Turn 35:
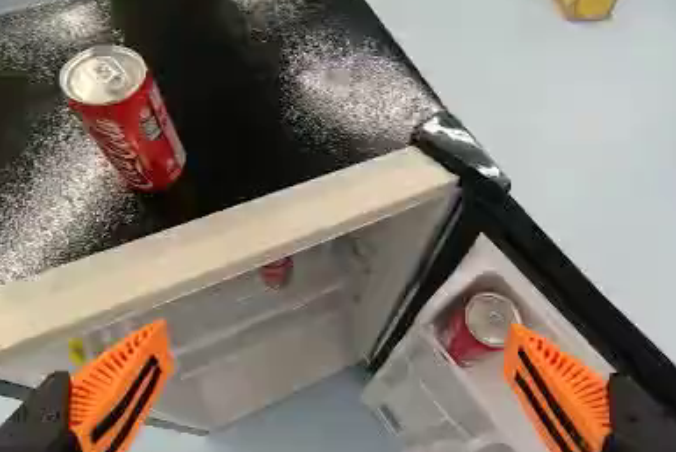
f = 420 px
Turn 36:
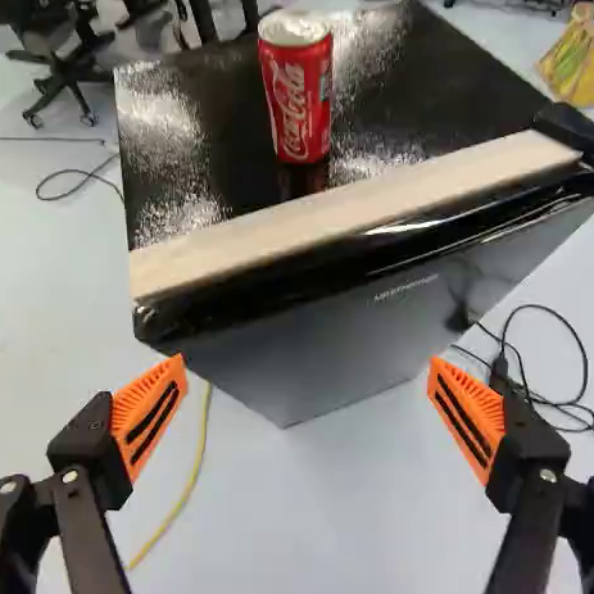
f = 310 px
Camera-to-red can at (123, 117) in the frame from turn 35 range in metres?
0.289 meters
